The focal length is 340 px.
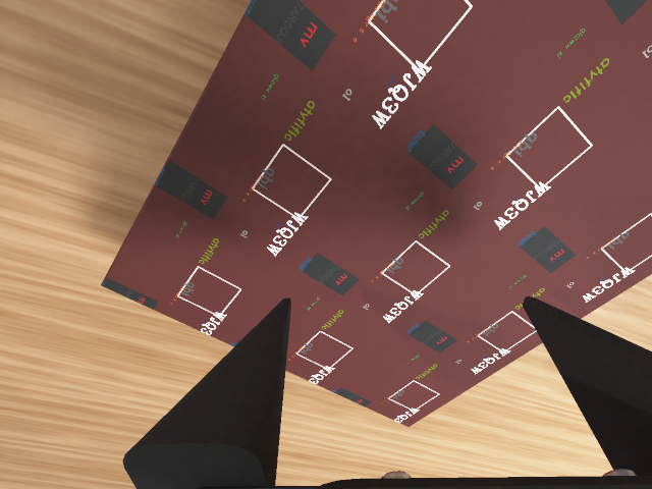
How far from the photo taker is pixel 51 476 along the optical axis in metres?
0.30

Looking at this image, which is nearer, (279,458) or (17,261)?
(17,261)

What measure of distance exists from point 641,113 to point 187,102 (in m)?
0.16

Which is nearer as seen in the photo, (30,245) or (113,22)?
(113,22)

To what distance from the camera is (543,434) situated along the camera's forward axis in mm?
273

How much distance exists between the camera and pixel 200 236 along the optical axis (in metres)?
0.13

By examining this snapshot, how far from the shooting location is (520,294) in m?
0.15

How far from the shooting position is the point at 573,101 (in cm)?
10.4

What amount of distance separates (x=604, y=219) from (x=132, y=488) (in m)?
0.42

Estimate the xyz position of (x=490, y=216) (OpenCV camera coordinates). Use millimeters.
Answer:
(61, -10, 125)

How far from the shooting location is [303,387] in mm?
236

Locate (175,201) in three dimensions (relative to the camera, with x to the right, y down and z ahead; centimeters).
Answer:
(-5.4, -1.5, 12.0)

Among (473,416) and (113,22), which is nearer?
(113,22)

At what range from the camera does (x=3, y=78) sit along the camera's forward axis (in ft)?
0.43

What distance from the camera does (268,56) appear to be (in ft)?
0.32

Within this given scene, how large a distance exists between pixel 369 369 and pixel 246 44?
0.491ft

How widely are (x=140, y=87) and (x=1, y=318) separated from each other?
170 millimetres
